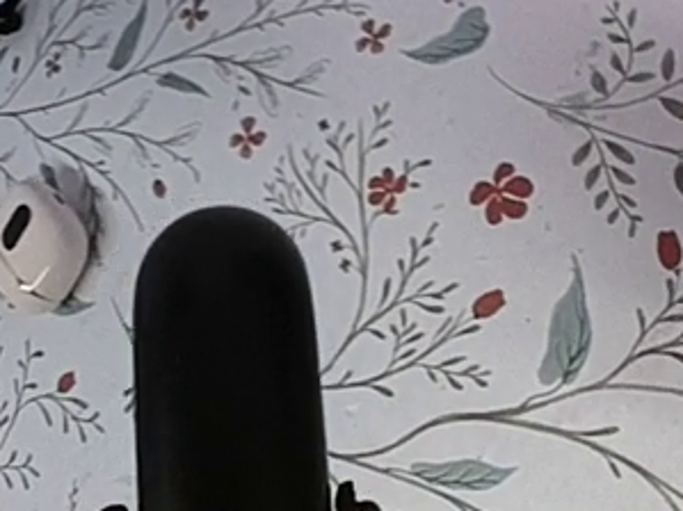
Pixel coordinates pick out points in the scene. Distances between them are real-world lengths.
Operator: The spot at 549,119 from the spot at 560,320, distance?
Robot: 2.1 inches
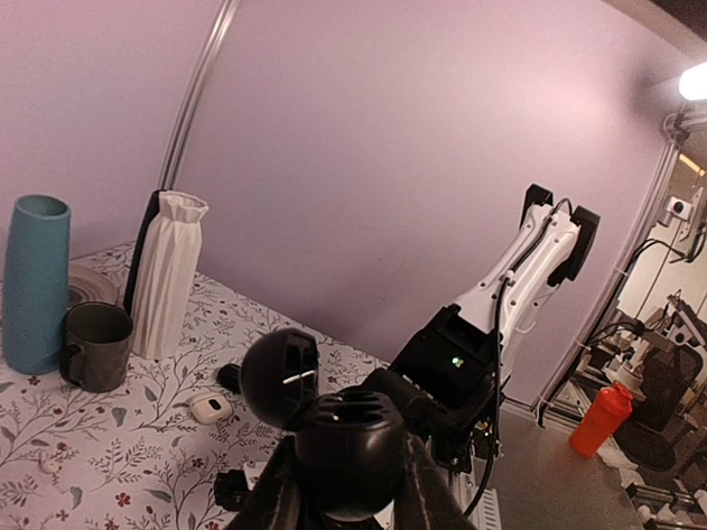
Operator: The spot at 258,267 from the spot at 406,100, distance?
Robot: 19.0 inches
